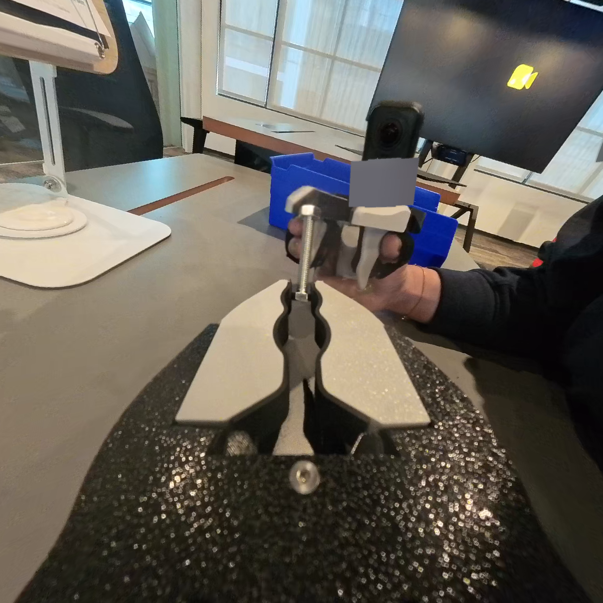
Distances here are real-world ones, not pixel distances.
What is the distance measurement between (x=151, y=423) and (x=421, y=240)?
389mm

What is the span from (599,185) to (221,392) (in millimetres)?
5208

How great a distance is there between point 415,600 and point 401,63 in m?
2.987

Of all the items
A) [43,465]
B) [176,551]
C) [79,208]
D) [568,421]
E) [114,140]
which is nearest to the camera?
[176,551]

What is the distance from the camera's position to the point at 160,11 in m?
2.843

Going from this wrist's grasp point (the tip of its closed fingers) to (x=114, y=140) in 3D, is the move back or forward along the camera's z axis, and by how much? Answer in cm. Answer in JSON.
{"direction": "forward", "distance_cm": 76.4}

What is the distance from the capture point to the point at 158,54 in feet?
9.900

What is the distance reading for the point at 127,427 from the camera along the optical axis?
6.2cm

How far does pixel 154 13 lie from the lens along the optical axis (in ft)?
9.272

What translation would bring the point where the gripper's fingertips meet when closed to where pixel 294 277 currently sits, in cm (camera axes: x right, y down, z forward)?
(-0.9, -2.1, 17.9)

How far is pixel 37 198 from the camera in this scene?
0.313 metres

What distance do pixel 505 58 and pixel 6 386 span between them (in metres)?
3.181

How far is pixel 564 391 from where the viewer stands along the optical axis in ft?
0.883

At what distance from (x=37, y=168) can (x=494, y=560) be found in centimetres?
315.5

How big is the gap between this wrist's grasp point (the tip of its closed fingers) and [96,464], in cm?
10.9

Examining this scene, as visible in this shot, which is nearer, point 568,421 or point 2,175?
point 568,421

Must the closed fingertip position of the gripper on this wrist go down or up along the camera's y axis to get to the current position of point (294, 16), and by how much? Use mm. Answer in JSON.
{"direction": "up", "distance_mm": 3398}

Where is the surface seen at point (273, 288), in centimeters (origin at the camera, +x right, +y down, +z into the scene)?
(-1.3, -0.6, 11.9)

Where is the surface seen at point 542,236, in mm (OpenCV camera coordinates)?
(3434, -919, 3604)

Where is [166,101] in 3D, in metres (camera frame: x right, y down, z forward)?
(-1.769, -2.628, 3.326)

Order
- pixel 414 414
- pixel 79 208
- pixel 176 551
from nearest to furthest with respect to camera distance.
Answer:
pixel 176 551 < pixel 414 414 < pixel 79 208

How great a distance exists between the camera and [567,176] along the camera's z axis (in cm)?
325.1

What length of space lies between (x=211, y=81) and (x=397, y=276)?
4511 millimetres

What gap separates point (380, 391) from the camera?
0.234ft

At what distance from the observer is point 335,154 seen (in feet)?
2.384

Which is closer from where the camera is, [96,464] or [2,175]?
[96,464]
